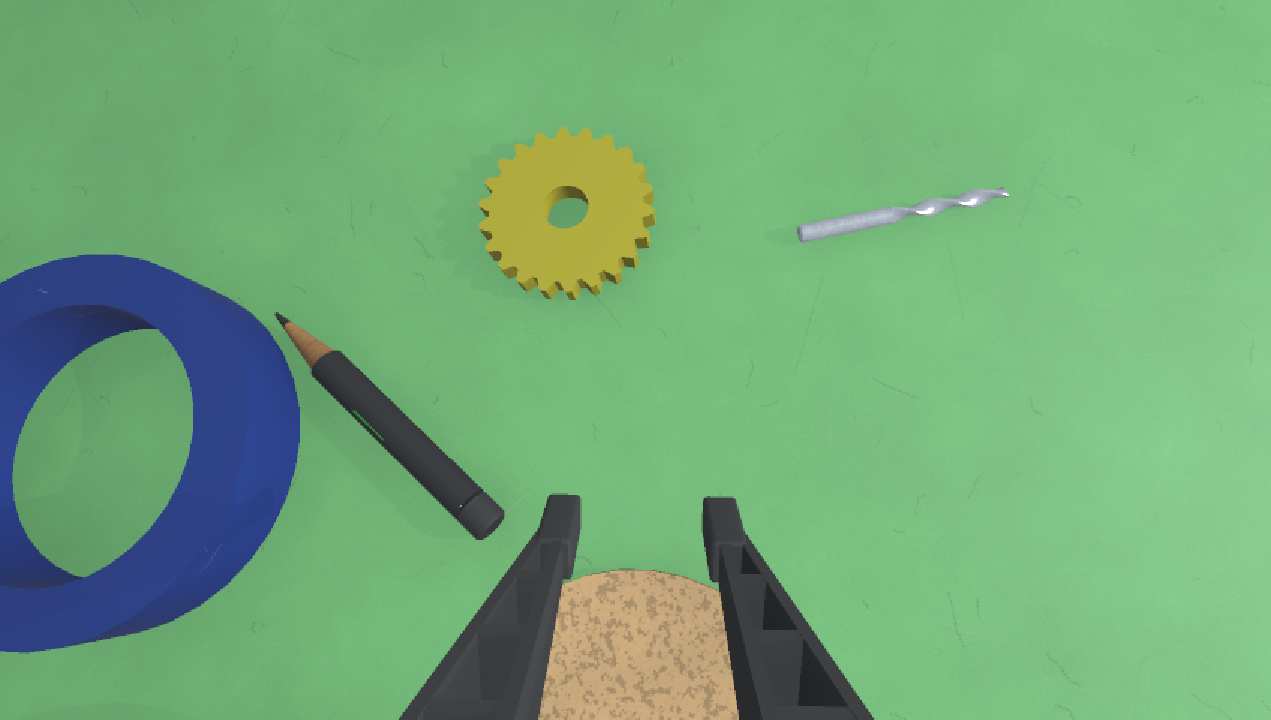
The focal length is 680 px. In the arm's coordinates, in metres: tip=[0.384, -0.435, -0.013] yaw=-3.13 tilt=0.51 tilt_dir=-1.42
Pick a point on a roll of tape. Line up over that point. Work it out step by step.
Roll of tape: pixel (218, 471)
Where the gripper would land: (660, 515)
Gap right in the image ≈ -0.113 m
Gap up in the image ≈ 0.009 m
Image right, in the arm's axes = (cos(yaw), sin(yaw)) = (cos(-3.13), sin(-3.13)) = (-1.000, -0.012)
Image up, in the arm's axes = (-sin(yaw), cos(yaw)) = (0.012, -1.000)
Move = gap right * image right + gap up * image up = -0.113 * (-1.000, -0.012) + 0.009 * (0.012, -1.000) = (0.113, -0.008) m
Goal = tip + move = (0.384, -0.435) + (0.113, -0.008) = (0.497, -0.443) m
Distance to move = sqrt(0.113^2 + (-0.008)^2) = 0.113 m
Already lined up (within 0.02 m)? 0.113 >= 0.02, so no
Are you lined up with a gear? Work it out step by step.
Gear: pixel (582, 243)
Where the gripper would land: (660, 515)
Gap right in the image ≈ -0.023 m
Gap up in the image ≈ 0.077 m
Image right, in the arm's axes = (cos(yaw), sin(yaw)) = (cos(-3.13), sin(-3.13)) = (-1.000, -0.012)
Image up, in the arm's axes = (-sin(yaw), cos(yaw)) = (0.012, -1.000)
Move = gap right * image right + gap up * image up = -0.023 * (-1.000, -0.012) + 0.077 * (0.012, -1.000) = (0.024, -0.077) m
Goal = tip + move = (0.384, -0.435) + (0.024, -0.077) = (0.408, -0.512) m
Distance to move = sqrt(0.024^2 + (-0.077)^2) = 0.081 m
Lined up (within 0.02 m)? 0.081 >= 0.02, so no
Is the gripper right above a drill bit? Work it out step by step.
Drill bit: pixel (894, 215)
Where the gripper would land: (660, 515)
Gap right in the image ≈ 0.067 m
Gap up in the image ≈ 0.085 m
Image right, in the arm's axes = (cos(yaw), sin(yaw)) = (cos(-3.13), sin(-3.13)) = (-1.000, -0.012)
Image up, in the arm's axes = (-sin(yaw), cos(yaw)) = (0.012, -1.000)
Move = gap right * image right + gap up * image up = 0.067 * (-1.000, -0.012) + 0.085 * (0.012, -1.000) = (-0.066, -0.086) m
Goal = tip + move = (0.384, -0.435) + (-0.066, -0.086) = (0.318, -0.521) m
Distance to move = sqrt((-0.066)^2 + (-0.086)^2) = 0.108 m
Lined up (within 0.02 m)? 0.108 >= 0.02, so no
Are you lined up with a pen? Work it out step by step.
Pen: pixel (397, 434)
Where the gripper would land: (660, 515)
Gap right in the image ≈ -0.073 m
Gap up in the image ≈ 0.021 m
Image right, in the arm's axes = (cos(yaw), sin(yaw)) = (cos(-3.13), sin(-3.13)) = (-1.000, -0.012)
Image up, in the arm's axes = (-sin(yaw), cos(yaw)) = (0.012, -1.000)
Move = gap right * image right + gap up * image up = -0.073 * (-1.000, -0.012) + 0.021 * (0.012, -1.000) = (0.073, -0.020) m
Goal = tip + move = (0.384, -0.435) + (0.073, -0.020) = (0.457, -0.455) m
Distance to move = sqrt(0.073^2 + (-0.020)^2) = 0.076 m
Lined up (within 0.02 m)? 0.076 >= 0.02, so no
